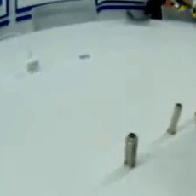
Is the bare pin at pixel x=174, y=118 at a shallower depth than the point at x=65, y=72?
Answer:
Yes.
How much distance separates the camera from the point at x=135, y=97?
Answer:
15.0 in.
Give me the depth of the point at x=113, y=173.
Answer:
9.1 in.
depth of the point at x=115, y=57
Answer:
22.7 in.
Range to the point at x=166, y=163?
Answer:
9.3 in.
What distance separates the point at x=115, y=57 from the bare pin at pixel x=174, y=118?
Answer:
14.0 in.
